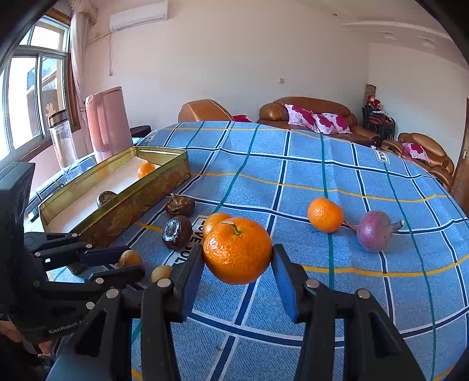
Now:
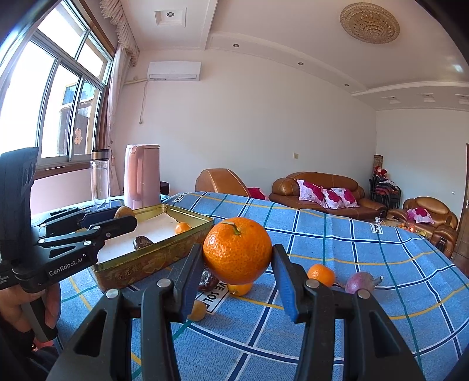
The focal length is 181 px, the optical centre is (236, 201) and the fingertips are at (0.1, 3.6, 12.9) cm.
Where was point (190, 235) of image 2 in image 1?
[159, 175]
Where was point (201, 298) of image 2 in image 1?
[174, 258]
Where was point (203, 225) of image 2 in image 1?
[173, 160]
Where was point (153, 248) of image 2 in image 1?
[116, 201]
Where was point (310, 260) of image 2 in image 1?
[308, 191]
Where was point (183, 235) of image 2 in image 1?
[149, 177]
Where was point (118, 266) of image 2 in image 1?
[81, 234]
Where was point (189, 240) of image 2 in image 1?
[158, 182]
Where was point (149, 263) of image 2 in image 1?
[112, 223]
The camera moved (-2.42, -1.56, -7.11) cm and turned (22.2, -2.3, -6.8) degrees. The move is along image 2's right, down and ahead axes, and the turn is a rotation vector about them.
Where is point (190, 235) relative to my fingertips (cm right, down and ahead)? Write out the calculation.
Same point in image 1: (159, 175)
Lens distortion: too large to triangulate
Depth ≈ 33.2 cm
Right of the camera ≈ -8.7 cm
Down from the camera ≈ 6.4 cm
From the fingertips = (right, down, depth) - fingertips = (-8.7, 6.4, 33.2) - (0.1, 3.6, 12.9) = (-8.8, 2.8, 20.3) cm
If I closed now, would that point be between the fingertips? no
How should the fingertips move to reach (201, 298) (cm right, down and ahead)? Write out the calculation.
Same point in image 1: (174, 258)
Lens distortion: noticeable, but triangulation still works here
Without the rotation = (174, 258) rotated by (-22.2, 2.3, 6.8) degrees = (157, 339)
Shift in x = 157 - 201 = -44 px
Pixels from centre = 157 - 236 = -79 px
Depth = (focal length × move right - pixels from centre × move ahead) / shift = (181 × (-2.42) - (-79) × (-7.11)) / (-44) = (-438.02 - 561.69) / (-44) = -999.71 / (-44) = 22.7 cm
Right of the camera ≈ -5.0 cm
Down from the camera ≈ 13.7 cm
From the fingertips = (right, down, depth) - fingertips = (-5.0, 13.7, 22.7) - (0.1, 3.6, 12.9) = (-5.1, 10.1, 9.8) cm
If I closed now, would that point be between the fingertips? no
